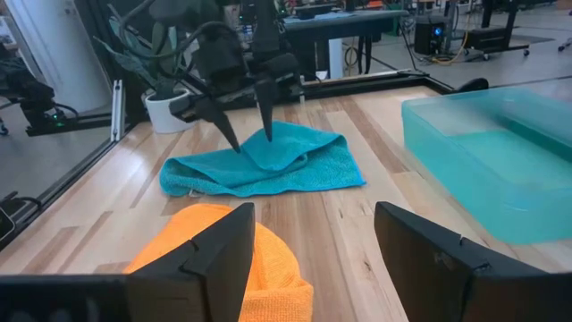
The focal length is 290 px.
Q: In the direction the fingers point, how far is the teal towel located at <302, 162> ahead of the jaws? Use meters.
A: 0.308 meters.
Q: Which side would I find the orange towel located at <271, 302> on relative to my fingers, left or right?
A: Left.
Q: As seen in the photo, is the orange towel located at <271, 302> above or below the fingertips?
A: Below.
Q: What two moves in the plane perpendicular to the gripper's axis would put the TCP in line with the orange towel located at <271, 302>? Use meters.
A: 0.023 meters to the left, then 0.112 meters down.
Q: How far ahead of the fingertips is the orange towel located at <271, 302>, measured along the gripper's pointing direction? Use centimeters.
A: 6.4 centimeters.
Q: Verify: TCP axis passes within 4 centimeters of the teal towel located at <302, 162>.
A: No.
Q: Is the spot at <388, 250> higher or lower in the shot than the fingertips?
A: Lower.
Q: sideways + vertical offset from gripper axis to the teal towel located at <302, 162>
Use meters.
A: 0.010 meters to the right, then 0.095 meters down.
